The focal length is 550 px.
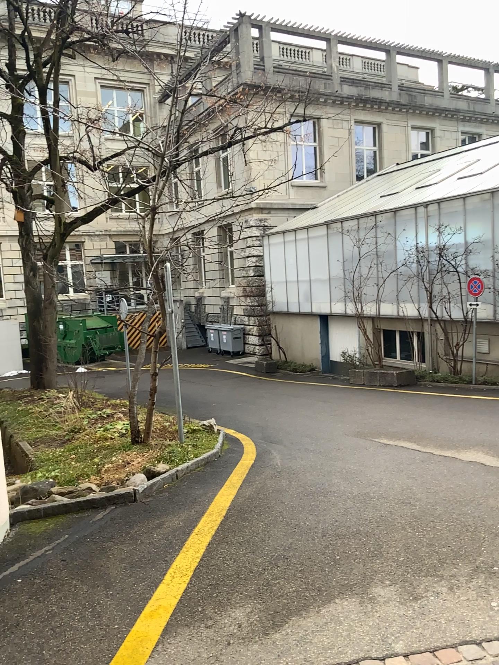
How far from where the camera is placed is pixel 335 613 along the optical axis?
268 centimetres

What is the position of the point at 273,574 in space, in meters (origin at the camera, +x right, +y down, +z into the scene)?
(0.14, 1.40, 3.12)

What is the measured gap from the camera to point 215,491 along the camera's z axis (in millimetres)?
4621

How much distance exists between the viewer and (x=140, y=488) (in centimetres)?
469

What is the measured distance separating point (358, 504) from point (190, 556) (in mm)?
1487

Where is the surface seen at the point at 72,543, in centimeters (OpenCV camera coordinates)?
(-116, 144, 364)

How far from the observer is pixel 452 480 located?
4.70 meters

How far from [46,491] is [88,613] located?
194 centimetres

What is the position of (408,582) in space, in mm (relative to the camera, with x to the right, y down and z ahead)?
(854, 1373, 2957)

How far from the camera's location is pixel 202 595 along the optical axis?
9.53 feet

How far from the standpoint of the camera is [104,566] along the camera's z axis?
3.28 m

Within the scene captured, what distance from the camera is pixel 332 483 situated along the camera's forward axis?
4.78 m

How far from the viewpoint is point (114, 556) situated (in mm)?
3422

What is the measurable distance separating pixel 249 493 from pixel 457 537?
1.73 meters

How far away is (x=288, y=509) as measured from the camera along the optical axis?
420 cm
